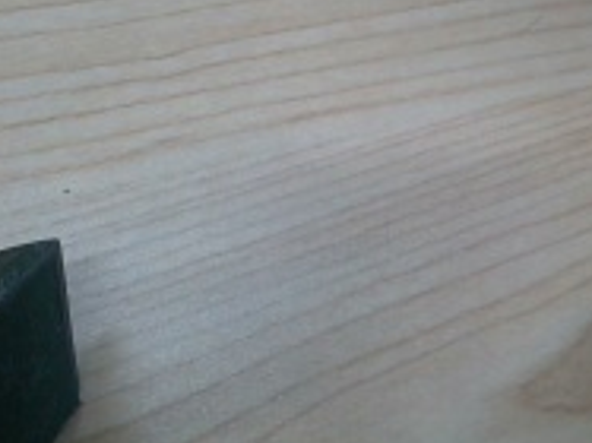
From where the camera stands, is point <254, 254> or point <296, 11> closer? Point <254, 254>.
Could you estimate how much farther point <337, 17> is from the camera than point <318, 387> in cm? About 3.4 cm.
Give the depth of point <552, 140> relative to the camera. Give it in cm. About 11.8 cm.
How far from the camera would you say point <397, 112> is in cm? About 12.1 cm.
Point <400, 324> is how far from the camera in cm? About 10.2 cm.
